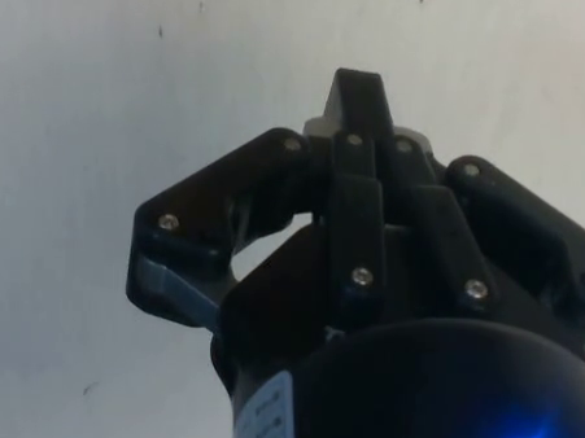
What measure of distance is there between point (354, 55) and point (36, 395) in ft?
1.010

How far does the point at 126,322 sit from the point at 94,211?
8.3 cm

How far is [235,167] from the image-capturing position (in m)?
0.172

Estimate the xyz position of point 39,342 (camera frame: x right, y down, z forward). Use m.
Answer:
(-0.161, 0.079, 0.495)

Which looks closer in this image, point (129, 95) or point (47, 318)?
point (129, 95)

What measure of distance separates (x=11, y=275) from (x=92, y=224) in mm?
63

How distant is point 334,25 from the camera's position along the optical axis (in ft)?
1.294

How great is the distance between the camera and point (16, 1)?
0.377 metres

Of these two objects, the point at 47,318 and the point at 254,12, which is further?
the point at 47,318

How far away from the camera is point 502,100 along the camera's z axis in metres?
0.423

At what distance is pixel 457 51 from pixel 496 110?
1.64 inches

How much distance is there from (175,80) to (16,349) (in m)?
0.214

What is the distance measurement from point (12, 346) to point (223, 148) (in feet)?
0.646

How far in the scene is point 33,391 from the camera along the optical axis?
0.518 metres

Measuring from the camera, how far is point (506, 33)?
1.321 ft

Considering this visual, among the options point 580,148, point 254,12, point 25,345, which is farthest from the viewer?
point 25,345

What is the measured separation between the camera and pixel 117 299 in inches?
18.90

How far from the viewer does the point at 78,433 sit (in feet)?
1.777

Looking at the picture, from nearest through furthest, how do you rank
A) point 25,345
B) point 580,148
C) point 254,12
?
point 254,12, point 580,148, point 25,345

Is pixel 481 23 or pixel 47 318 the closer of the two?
pixel 481 23

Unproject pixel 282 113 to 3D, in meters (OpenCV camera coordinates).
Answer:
(-0.006, -0.056, 0.418)

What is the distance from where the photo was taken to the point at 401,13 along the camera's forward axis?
1.291ft

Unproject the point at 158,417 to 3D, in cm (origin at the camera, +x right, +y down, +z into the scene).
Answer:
(-9.2, 13.7, 53.8)
